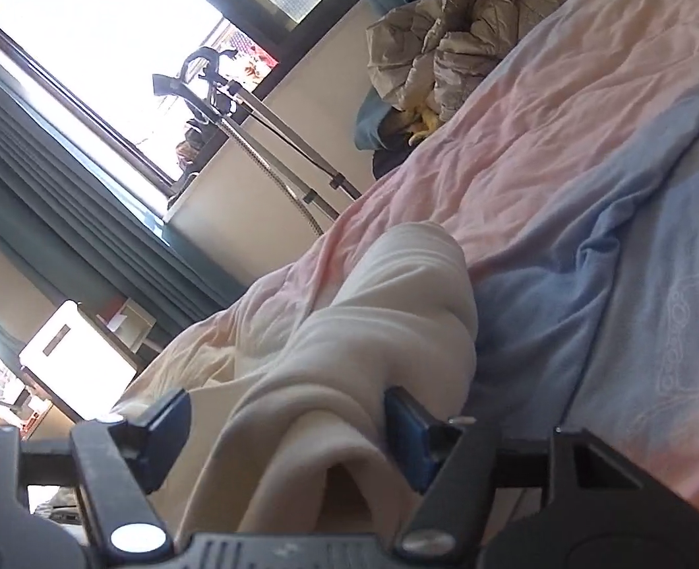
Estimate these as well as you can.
In terms of distance to the camera, which is greater: the surface at (220, 133) or the surface at (539, 235)?
Answer:
the surface at (220, 133)
Estimate the real-world distance between the surface at (82, 150) and the surface at (220, 133).
Answer:
0.59 meters
Roughly how far is the surface at (539, 235) from the surface at (79, 63) in the actual scene?
Answer:
2.16 meters
Looking at this photo, what's the depth of the surface at (663, 418)?
Answer:
0.15 meters
At what distance from the camera does the surface at (82, 150) appear?
Answer:
1.74 meters
Compute the norm of the vector from the surface at (663, 418) to the surface at (339, 10).
Answer:
1.72 meters
